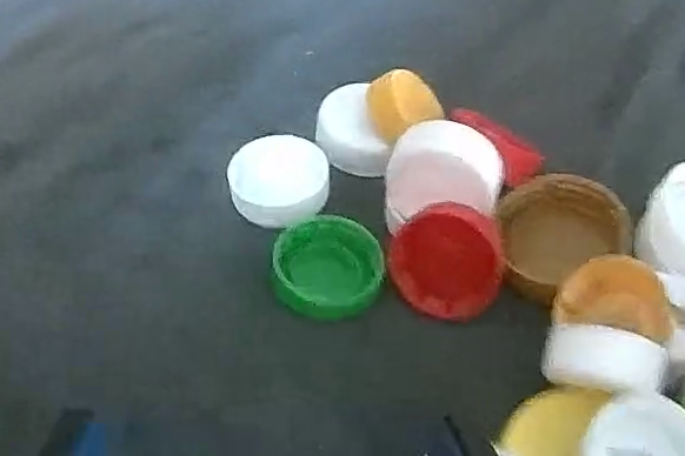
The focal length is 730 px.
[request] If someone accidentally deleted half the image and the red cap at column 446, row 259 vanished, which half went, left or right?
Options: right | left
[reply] right
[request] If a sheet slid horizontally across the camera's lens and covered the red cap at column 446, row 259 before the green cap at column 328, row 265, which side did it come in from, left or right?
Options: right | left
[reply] right
